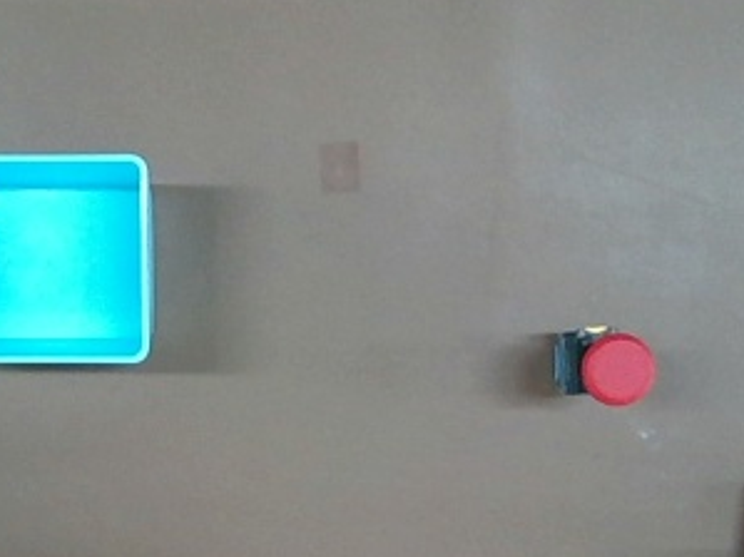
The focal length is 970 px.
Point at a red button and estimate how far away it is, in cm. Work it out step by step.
Pixel: (615, 369)
Edge pixels: (581, 369), (655, 369)
Size in pixels = 655 − 581 = 74 px
Real size ≈ 4.0 cm
Distance = focal length × real size ÷ size in pixels = 970 × 4.0 ÷ 74 = 52.4 cm
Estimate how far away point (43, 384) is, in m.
0.578
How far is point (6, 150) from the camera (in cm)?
56.6
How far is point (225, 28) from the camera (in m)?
0.561
